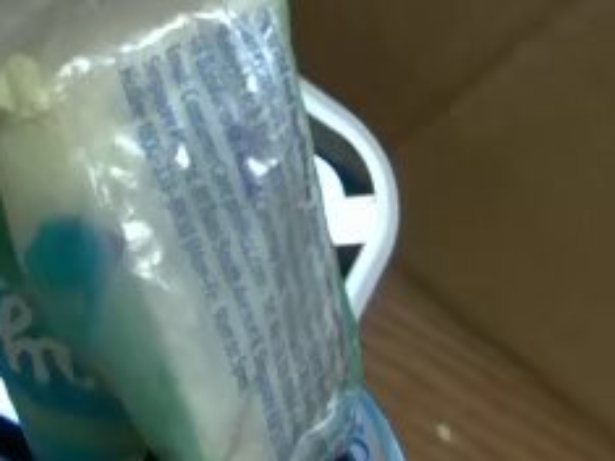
Looking at this photo, what's the depth of the spot at pixel (x=440, y=106)? From the look of it, the spot at pixel (x=440, y=106) is 23.3 cm from the camera.
Depth to the spot at pixel (x=540, y=24), please. From where the picture was taken, the spot at pixel (x=540, y=24) is about 20.3 cm away.
I want to know how far the spot at pixel (x=469, y=187) is from the camera. Seen from the camera, the spot at pixel (x=469, y=187) lies at a depth of 25.0 cm.
